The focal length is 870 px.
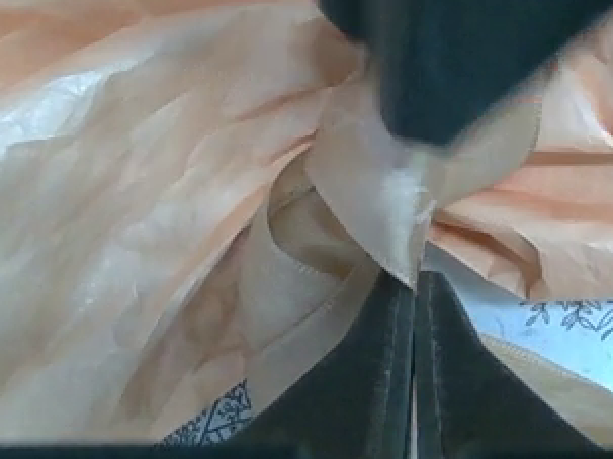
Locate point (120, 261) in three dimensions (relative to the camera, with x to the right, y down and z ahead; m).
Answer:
(-0.033, 0.006, 0.165)

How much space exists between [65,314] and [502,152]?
0.08 metres

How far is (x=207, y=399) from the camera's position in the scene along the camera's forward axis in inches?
7.34

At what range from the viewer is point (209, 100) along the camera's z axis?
16.3 centimetres

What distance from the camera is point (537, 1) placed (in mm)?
89

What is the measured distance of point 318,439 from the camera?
0.08m

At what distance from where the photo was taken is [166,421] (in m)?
0.18

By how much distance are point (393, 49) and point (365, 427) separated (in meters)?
0.04

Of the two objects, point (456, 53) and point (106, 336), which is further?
point (106, 336)

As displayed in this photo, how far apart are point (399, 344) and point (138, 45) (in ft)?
0.26

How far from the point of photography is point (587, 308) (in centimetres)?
19.9

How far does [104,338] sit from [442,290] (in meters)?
0.07

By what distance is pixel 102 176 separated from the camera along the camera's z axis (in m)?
0.16

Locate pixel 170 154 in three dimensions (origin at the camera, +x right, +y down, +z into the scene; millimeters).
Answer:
(-24, -14, 164)

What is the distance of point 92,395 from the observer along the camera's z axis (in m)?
0.17

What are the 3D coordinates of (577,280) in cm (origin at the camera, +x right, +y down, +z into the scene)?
(5.4, 1.0, 16.8)

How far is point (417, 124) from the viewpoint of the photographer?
10.4 centimetres

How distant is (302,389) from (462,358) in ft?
0.06

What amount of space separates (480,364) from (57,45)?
116mm
